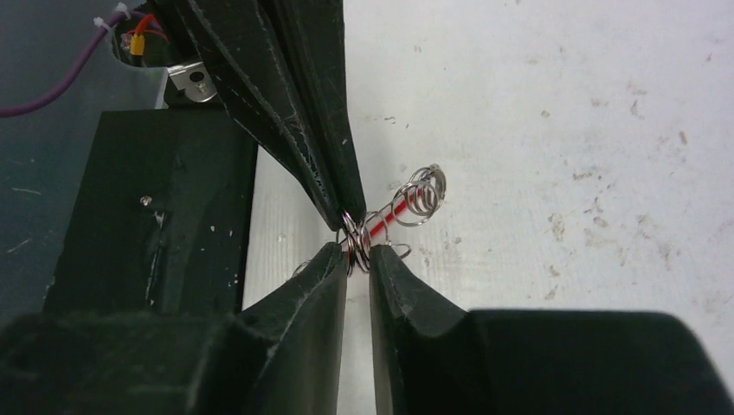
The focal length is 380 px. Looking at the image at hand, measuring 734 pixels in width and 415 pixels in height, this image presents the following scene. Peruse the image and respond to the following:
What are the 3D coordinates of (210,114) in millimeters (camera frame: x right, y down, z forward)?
(-130, -79, 318)

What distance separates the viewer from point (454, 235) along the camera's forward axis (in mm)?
273

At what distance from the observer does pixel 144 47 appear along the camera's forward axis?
346 millimetres

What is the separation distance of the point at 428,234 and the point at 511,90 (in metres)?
0.156

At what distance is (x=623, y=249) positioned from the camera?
26.6 cm

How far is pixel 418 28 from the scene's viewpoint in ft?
1.174

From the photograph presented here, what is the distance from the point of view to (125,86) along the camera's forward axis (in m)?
0.334

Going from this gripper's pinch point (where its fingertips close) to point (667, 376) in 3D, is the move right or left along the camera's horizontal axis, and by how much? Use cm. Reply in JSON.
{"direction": "right", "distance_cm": 2.9}

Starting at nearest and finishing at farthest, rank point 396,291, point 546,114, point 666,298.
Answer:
point 396,291 → point 666,298 → point 546,114

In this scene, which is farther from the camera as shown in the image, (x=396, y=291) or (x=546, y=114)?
(x=546, y=114)

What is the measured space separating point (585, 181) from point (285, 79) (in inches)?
10.26

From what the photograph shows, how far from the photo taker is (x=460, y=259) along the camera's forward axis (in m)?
0.266

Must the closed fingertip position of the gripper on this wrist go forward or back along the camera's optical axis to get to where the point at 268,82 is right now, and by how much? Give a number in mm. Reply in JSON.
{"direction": "back", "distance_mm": 32}

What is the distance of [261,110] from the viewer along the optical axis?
0.141 meters

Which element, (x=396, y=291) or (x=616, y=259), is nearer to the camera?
(x=396, y=291)

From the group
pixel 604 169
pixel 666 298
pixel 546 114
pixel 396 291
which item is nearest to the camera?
pixel 396 291

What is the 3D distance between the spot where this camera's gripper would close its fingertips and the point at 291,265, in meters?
0.129

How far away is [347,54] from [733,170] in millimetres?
328

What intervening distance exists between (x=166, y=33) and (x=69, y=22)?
1.064 ft

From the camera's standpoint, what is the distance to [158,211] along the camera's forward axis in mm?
283

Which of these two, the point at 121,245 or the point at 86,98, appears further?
the point at 86,98

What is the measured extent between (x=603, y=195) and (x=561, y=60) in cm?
13.7

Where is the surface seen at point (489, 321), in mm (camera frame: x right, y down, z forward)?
(11, 10, 34)

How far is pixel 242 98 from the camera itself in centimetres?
14.8

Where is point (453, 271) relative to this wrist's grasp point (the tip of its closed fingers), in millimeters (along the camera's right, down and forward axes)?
(65, 27, 113)

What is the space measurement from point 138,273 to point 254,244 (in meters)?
0.083

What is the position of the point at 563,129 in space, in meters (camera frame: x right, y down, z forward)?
(0.165, -0.064, 0.308)
